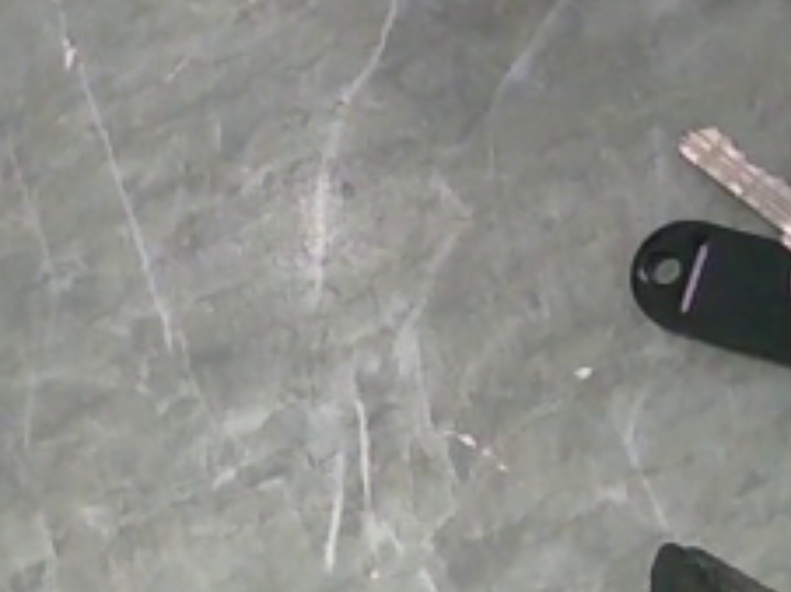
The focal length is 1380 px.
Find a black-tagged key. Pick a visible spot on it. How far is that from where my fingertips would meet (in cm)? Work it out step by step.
Where the fingertips would meet: pixel (316, 568), depth ≈ 14.9 cm
Black-tagged key: pixel (708, 281), depth ≈ 25.8 cm
Ahead = object depth - fingertip depth = 25.8 - 14.9 = 10.9 cm
Right of the fingertips ≈ 7.5 cm
Down from the fingertips ≈ -4.0 cm
Distance = √(ahead² + right² + down²) = √(10.9² + 7.5² + (-4.0)²) = 13.8 cm
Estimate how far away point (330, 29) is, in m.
0.293
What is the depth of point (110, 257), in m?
0.307
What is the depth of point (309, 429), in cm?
28.9
